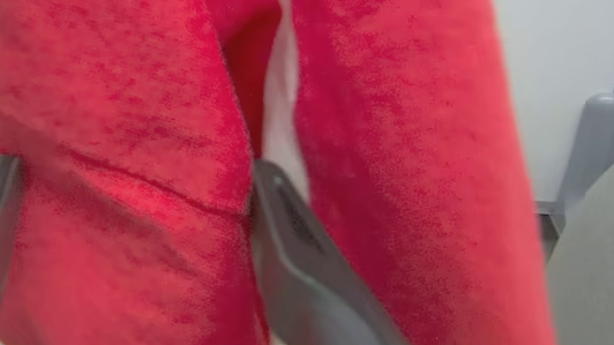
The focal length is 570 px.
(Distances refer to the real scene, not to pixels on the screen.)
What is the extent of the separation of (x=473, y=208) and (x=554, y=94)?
2.398ft

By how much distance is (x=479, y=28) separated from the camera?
9.6 centimetres

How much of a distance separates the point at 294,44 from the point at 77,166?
4.7cm

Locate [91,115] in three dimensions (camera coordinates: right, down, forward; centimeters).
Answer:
(-4.0, -1.1, 9.9)

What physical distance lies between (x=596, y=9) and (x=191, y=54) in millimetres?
714

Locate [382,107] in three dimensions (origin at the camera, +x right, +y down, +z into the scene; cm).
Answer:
(1.2, -1.1, 9.9)

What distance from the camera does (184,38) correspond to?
9.8cm

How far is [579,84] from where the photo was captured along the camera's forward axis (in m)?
0.77

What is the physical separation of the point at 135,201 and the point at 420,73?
54 mm

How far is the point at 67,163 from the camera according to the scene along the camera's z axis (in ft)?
0.34

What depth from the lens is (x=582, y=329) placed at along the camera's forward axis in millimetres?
487

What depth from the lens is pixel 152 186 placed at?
0.10m

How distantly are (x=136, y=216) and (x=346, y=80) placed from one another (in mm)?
45

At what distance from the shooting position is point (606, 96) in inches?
30.32

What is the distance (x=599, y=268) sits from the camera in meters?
0.48

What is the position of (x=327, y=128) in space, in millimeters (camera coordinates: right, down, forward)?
(3, -8, 105)

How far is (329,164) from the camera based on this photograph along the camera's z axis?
10.7 centimetres
